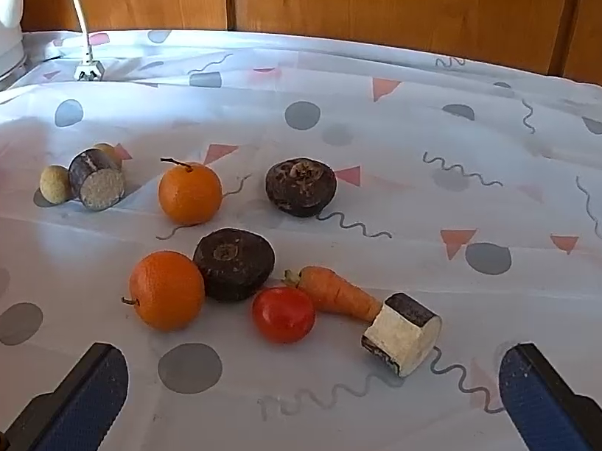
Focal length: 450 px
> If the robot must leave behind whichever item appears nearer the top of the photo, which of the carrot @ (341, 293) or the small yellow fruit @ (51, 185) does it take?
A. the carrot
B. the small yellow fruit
A
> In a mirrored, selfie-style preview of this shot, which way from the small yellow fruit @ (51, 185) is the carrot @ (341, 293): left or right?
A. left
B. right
A
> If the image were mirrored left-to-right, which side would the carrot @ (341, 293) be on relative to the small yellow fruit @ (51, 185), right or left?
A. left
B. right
A
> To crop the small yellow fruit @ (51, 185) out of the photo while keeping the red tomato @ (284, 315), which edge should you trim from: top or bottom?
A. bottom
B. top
B
